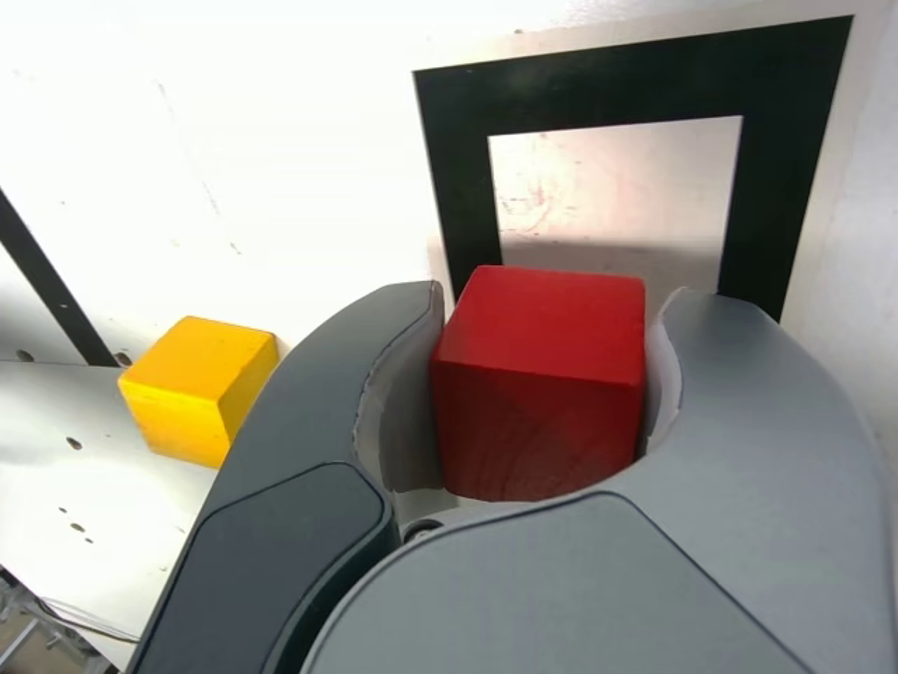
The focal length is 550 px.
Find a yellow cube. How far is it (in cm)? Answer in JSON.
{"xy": [198, 386], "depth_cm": 19.1}
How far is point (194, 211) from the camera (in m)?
0.188
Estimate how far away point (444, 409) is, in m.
0.110
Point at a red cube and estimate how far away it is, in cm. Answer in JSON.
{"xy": [540, 377], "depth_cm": 9.9}
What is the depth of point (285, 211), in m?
0.178
